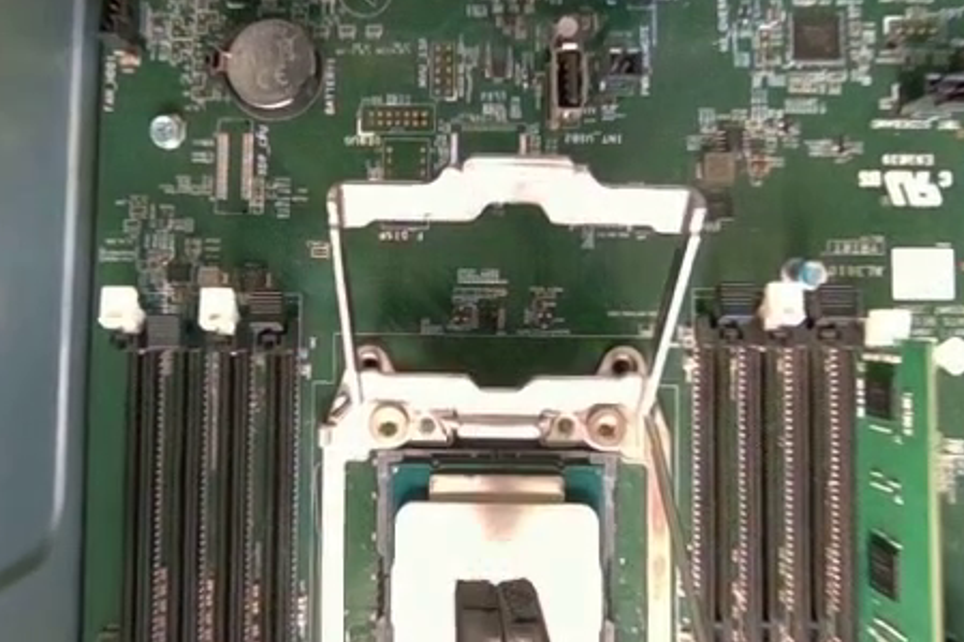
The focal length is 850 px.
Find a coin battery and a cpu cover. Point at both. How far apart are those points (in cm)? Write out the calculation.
Coin battery: at (271, 65), depth ≈ 18.6 cm
Cpu cover: at (512, 185), depth ≈ 13.3 cm
Gap in the image plane ≈ 5.8 cm
Depth gap = 18.6 - 13.3 = 5.3 cm
Distance = sqrt(gap in the image plane^2 + depth gap^2) = sqrt(5.8^2 + 5.3^2) = 7.9 cm
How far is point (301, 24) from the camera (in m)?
0.193
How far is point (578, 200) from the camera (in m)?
0.136
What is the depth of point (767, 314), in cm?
17.0
